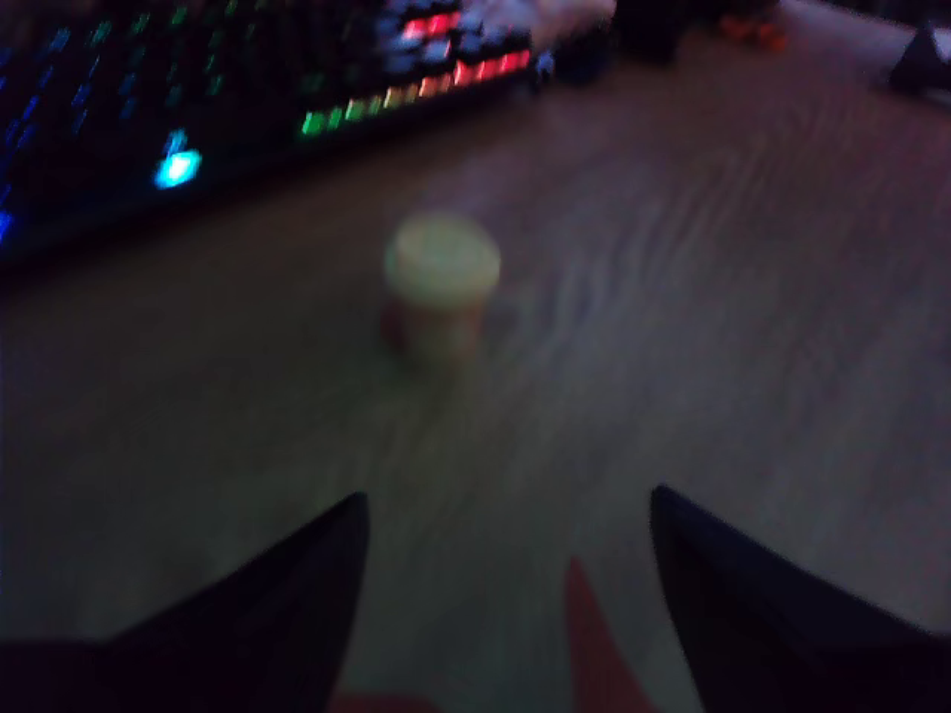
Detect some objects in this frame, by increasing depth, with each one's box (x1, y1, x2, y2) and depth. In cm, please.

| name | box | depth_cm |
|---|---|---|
| black backlit keyboard | [0, 0, 530, 266] | 25.8 |
| black object | [887, 21, 951, 95] | 43.8 |
| black object | [612, 0, 697, 65] | 44.5 |
| orange object | [719, 15, 788, 52] | 49.4 |

